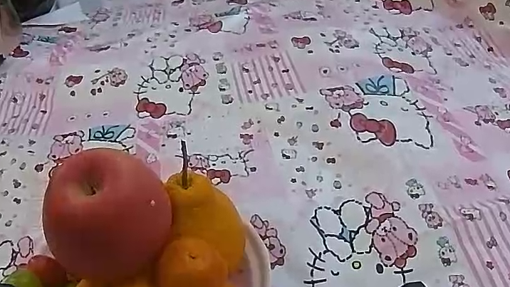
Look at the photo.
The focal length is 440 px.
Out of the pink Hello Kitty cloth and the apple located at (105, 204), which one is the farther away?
the pink Hello Kitty cloth

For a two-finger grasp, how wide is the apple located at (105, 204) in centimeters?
roughly 7.9 cm

